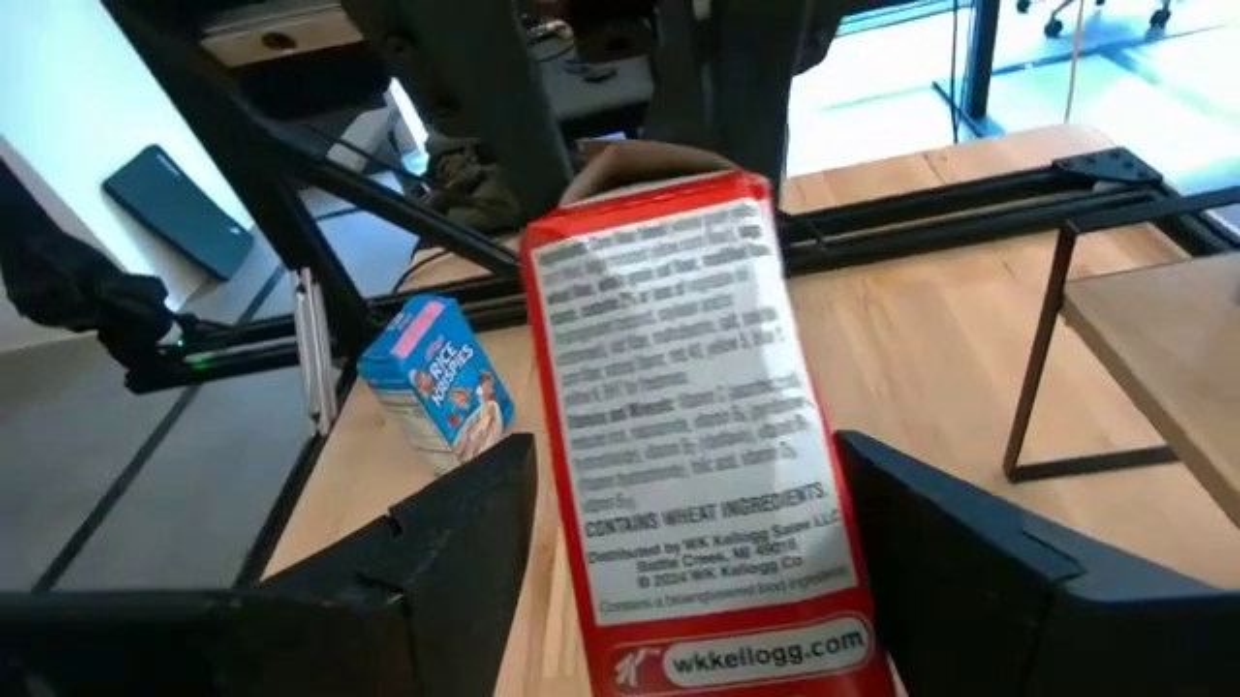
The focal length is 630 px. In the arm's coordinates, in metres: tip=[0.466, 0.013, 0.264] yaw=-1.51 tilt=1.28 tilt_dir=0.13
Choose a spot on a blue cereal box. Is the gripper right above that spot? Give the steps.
Blue cereal box: at (423, 366)
Where the gripper would land: (693, 457)
Offset right in the picture ≈ -0.191 m
Offset up in the picture ≈ 0.253 m
Picture right, in the arm's axes = (cos(yaw), sin(yaw)) = (cos(-1.51), sin(-1.51)) = (0.061, -0.998)
Picture up, in the arm's axes = (-sin(yaw), cos(yaw)) = (0.998, 0.061)
Move = offset right × picture right + offset up × picture up = -0.191 × (0.061, -0.998) + 0.253 × (0.998, 0.061) = (0.241, 0.206) m
Goal = tip + move = (0.466, 0.013) + (0.241, 0.206) = (0.707, 0.219) m
Distance to move = √(0.241² + 0.206²) = 0.317 m
Lined up (within 0.02 m)? 0.317 ≥ 0.02, so no
